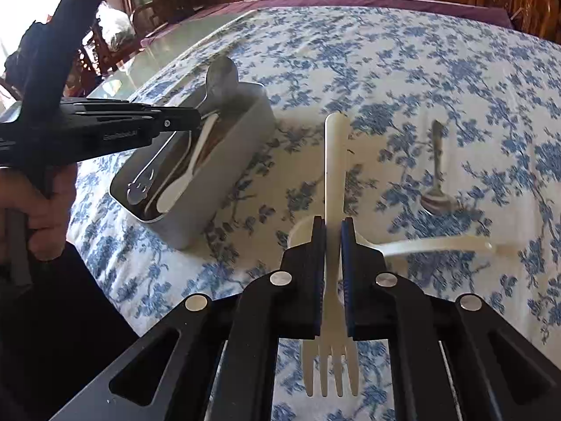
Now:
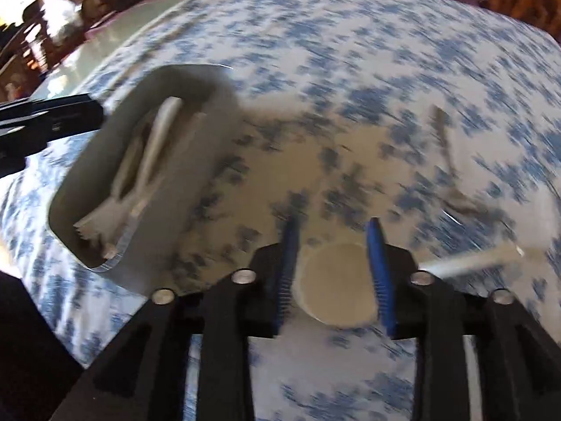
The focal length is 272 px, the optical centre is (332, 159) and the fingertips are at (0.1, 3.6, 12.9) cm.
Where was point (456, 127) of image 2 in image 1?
[450, 138]
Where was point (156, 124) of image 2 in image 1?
[205, 127]
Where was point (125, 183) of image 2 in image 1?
[177, 166]
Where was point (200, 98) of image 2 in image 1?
[241, 108]
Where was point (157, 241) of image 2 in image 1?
[198, 209]
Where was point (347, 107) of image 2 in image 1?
[359, 119]
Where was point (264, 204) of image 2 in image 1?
[282, 190]
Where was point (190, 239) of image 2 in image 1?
[224, 212]
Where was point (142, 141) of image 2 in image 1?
[192, 138]
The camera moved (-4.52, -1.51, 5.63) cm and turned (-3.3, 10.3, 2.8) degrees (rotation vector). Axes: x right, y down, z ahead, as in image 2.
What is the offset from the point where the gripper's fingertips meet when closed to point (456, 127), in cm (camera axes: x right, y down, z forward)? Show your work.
In image 1: (450, 138)
Lens distortion: small
Without the rotation = (450, 138) rotated by (3.3, -10.3, -2.8) degrees = (395, 119)
Parallax in x = 395 - 456 = -61 px
Pixels from centre = 395 - 332 = 63 px
Depth = (focal length × move right - pixels from centre × move ahead) / parallax = (272 × (-4.52) - 63 × 5.63) / (-61) = (-1229.44 - 354.69) / (-61) = -1584.13 / (-61) = 26.0 cm
Right of the camera ≈ 12.8 cm
Down from the camera ≈ -3.3 cm
From the fingertips = (right, down, depth) - fingertips = (12.8, -3.3, 26.0) - (0.1, 3.6, 12.9) = (12.7, -6.9, 13.1) cm
Between the fingers? no
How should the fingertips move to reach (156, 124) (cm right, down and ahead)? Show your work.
In image 1: (205, 127)
Lens distortion: too large to triangulate
Depth ≈ 21.7 cm
Right of the camera ≈ -16.7 cm
Down from the camera ≈ -3.3 cm
From the fingertips = (right, down, depth) - fingertips = (-16.7, -3.3, 21.7) - (0.1, 3.6, 12.9) = (-16.8, -6.9, 8.8) cm
Between the fingers? no
